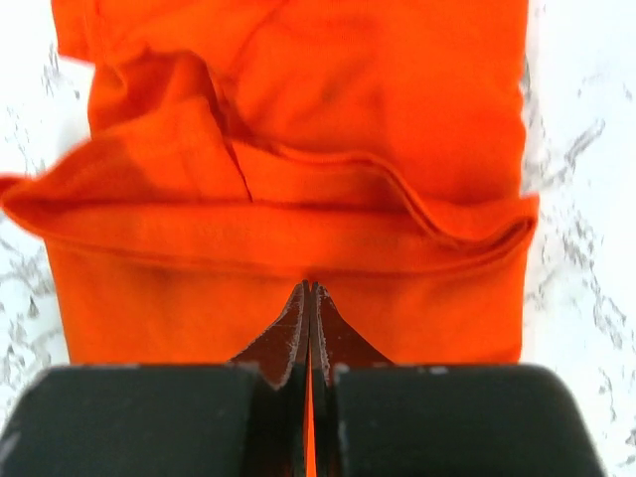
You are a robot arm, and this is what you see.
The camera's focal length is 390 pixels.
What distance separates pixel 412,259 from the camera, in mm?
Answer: Around 144 mm.
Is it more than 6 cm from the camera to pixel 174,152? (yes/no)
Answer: yes
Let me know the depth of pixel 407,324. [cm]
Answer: That's 15.8 cm.
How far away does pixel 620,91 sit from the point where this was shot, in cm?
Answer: Somewhere near 14.6 cm.
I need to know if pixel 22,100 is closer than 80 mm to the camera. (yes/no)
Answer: no
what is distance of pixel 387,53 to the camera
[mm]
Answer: Looks like 144 mm.
